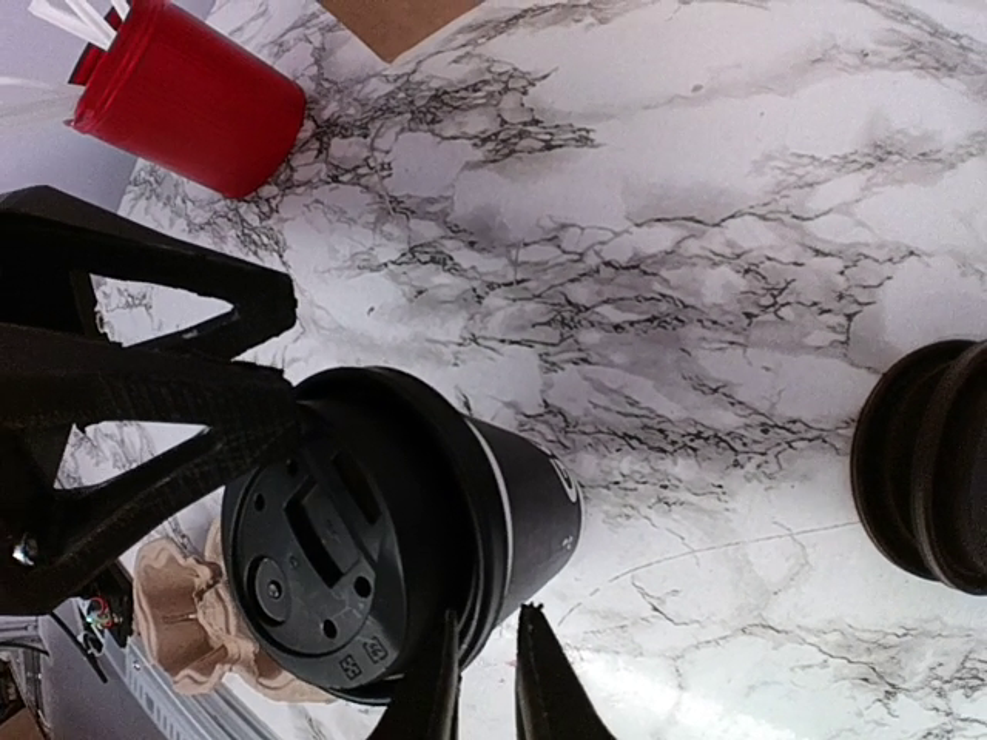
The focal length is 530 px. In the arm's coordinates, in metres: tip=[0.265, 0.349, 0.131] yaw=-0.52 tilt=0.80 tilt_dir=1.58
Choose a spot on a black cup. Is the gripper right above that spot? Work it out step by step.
Black cup: pixel (412, 509)
Where the gripper would land: (486, 635)
Error right in the image: about -0.014 m
Error up in the image: about 0.024 m
Image right, in the arm's axes = (cos(yaw), sin(yaw)) = (cos(-0.52), sin(-0.52)) = (0.868, -0.497)
Image up, in the arm's axes = (-sin(yaw), cos(yaw)) = (0.497, 0.868)
Move = error right * image right + error up * image up = -0.014 * (0.868, -0.497) + 0.024 * (0.497, 0.868) = (0.000, 0.028) m
New position = tip + move = (0.265, 0.349) + (0.000, 0.028) = (0.265, 0.377) m
Distance to move = sqrt(0.000^2 + 0.028^2) = 0.028 m
Lined up (within 0.02 m)? 0.028 >= 0.02, so no
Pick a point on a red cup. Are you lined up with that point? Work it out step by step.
Red cup: pixel (176, 96)
Where the gripper would land: (486, 635)
Error right in the image: about -0.218 m
Error up in the image: about 0.251 m
Image right, in the arm's axes = (cos(yaw), sin(yaw)) = (cos(-0.52), sin(-0.52)) = (0.868, -0.497)
Image up, in the arm's axes = (-sin(yaw), cos(yaw)) = (0.497, 0.868)
Move = error right * image right + error up * image up = -0.218 * (0.868, -0.497) + 0.251 * (0.497, 0.868) = (-0.064, 0.326) m
New position = tip + move = (0.265, 0.349) + (-0.064, 0.326) = (0.201, 0.675) m
Distance to move = sqrt((-0.064)^2 + 0.326^2) = 0.332 m
Lined up (within 0.02 m)? 0.332 >= 0.02, so no
